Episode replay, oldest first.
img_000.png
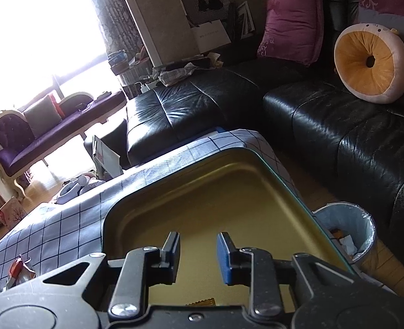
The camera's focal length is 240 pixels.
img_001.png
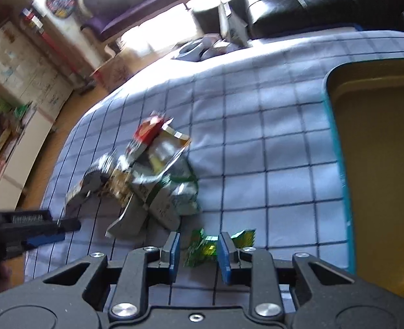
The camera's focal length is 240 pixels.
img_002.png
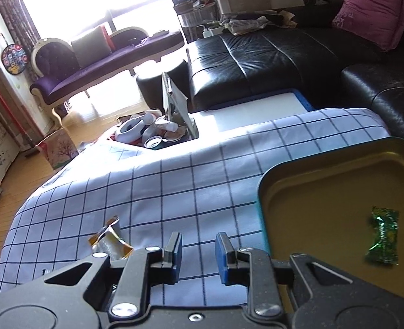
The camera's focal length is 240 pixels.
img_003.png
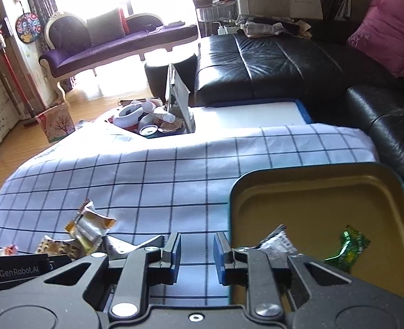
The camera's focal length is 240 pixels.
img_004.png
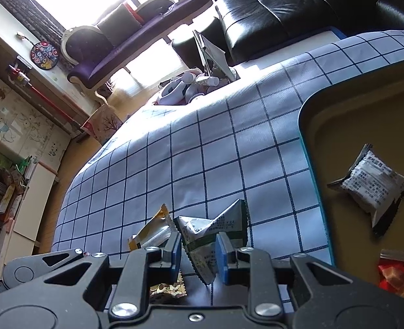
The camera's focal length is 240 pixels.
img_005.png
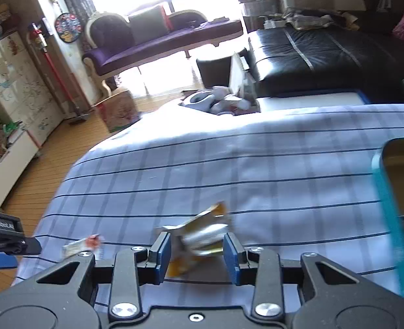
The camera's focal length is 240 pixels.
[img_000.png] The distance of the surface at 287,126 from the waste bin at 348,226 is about 50 centimetres.
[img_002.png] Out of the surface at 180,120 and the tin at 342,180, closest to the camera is the tin at 342,180.
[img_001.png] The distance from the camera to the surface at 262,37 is 90 centimetres.
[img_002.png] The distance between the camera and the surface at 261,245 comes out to 22 centimetres.
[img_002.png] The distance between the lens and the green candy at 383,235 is 17 centimetres.
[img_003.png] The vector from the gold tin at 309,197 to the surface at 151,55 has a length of 282 centimetres.
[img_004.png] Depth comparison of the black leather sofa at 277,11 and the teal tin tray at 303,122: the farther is the black leather sofa.
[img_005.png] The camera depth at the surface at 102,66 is 220 centimetres.
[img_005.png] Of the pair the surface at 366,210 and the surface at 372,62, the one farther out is the surface at 372,62.
